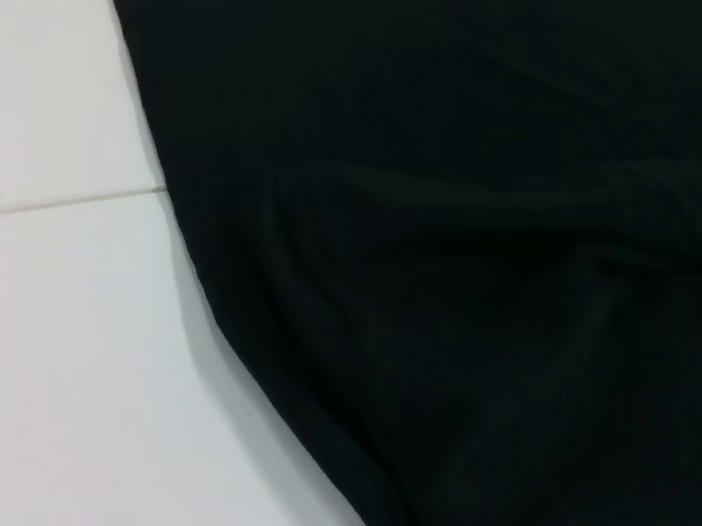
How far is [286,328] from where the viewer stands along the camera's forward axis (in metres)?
0.261

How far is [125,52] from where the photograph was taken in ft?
1.191

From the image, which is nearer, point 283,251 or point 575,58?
point 283,251

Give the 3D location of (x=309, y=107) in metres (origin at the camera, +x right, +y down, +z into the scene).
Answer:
(-0.017, -0.083, 0.347)

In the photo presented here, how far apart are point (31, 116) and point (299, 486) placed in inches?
8.69

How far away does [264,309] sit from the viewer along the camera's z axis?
264 mm

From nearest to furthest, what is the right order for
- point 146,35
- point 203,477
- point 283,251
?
1. point 203,477
2. point 283,251
3. point 146,35

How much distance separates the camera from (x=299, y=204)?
29.5 cm

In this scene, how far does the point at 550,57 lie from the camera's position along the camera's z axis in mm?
404

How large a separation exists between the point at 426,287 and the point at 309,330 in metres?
0.056

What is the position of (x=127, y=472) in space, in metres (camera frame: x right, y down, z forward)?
(-0.069, 0.067, 0.217)

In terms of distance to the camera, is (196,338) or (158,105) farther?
(158,105)

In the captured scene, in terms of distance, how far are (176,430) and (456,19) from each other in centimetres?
30.7

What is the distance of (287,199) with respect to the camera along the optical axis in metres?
0.296

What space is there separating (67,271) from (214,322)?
6.3 cm

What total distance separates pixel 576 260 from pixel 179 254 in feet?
0.565

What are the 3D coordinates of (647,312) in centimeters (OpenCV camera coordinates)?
(13.1, 2.0, 29.0)

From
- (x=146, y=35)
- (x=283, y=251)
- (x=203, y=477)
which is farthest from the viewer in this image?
(x=146, y=35)

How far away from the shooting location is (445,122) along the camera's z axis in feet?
1.179

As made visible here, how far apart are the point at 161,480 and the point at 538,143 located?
254mm

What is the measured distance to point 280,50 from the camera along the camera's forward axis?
371 mm

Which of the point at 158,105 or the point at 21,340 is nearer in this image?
the point at 21,340

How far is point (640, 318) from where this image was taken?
0.288 m
